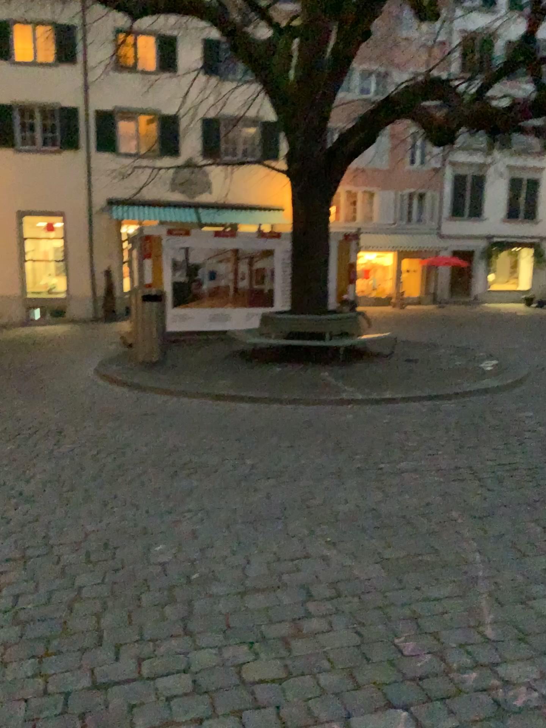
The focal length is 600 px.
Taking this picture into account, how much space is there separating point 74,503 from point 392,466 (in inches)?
90.9

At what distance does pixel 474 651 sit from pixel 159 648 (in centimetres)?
121

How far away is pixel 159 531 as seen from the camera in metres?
3.39

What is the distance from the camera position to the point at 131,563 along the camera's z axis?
9.88ft

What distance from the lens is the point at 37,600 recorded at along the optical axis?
2.67 metres

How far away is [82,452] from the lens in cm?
482

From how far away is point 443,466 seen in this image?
4578 mm

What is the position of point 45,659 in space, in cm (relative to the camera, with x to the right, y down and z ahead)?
(-84, 113, 225)

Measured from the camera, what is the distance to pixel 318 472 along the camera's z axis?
4.48 m

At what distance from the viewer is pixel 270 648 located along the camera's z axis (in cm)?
232

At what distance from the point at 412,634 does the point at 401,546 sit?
2.67ft

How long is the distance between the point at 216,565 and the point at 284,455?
1963mm

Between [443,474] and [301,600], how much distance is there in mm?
2052

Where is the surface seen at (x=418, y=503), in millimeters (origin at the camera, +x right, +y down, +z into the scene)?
(925, 933, 3826)

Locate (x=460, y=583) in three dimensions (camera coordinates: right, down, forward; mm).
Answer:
(886, 1064, 2834)

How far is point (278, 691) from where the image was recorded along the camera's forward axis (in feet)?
6.87

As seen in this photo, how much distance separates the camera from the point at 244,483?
4.22 meters
